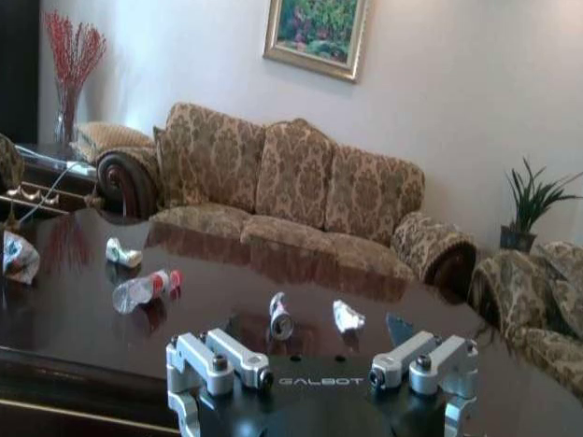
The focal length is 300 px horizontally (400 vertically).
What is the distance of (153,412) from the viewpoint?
577mm

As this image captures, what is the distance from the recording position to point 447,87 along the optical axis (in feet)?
8.509

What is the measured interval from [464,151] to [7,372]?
3.003 m

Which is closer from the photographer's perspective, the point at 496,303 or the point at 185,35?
the point at 496,303

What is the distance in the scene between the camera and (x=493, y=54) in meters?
2.568

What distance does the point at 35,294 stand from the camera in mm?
698

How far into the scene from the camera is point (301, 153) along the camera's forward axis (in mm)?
2352

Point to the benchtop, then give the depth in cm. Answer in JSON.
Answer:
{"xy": [78, 315], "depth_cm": 66.8}

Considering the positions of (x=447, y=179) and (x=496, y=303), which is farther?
(x=447, y=179)

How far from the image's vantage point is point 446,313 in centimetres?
116.9

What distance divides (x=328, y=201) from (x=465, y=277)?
1.014m

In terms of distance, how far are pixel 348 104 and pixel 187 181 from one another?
1426 mm

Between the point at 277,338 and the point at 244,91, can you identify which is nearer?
the point at 277,338

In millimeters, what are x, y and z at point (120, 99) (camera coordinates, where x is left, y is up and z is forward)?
(1440, 754, 2574)

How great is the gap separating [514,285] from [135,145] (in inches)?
96.81

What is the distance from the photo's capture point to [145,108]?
2.585 meters

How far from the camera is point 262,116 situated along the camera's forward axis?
2605 millimetres

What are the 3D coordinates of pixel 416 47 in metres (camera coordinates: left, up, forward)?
(-1.053, 1.087, 2.554)
